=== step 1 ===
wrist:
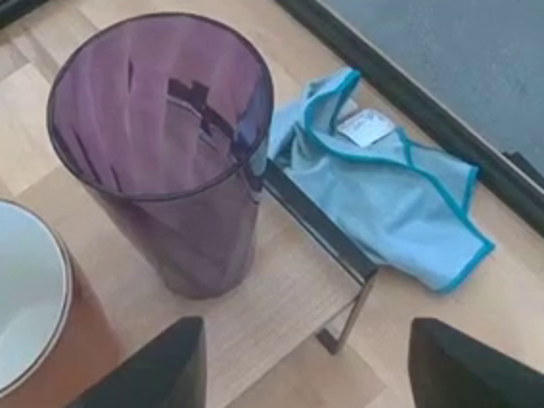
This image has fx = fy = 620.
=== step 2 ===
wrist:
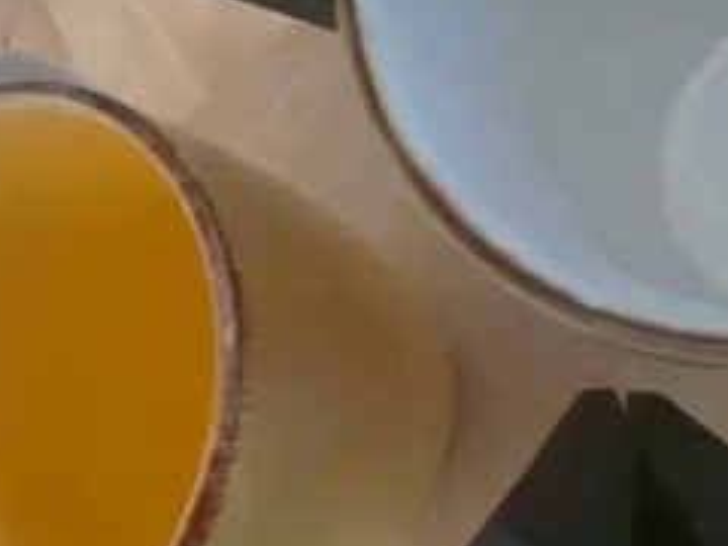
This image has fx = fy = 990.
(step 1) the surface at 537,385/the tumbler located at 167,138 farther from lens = the tumbler located at 167,138
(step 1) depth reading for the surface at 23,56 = 65.1 cm
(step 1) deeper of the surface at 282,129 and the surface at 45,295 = the surface at 282,129
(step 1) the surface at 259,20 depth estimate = 66.9 cm
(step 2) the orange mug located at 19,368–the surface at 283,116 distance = 10.7 cm
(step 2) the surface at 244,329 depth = 12.6 cm
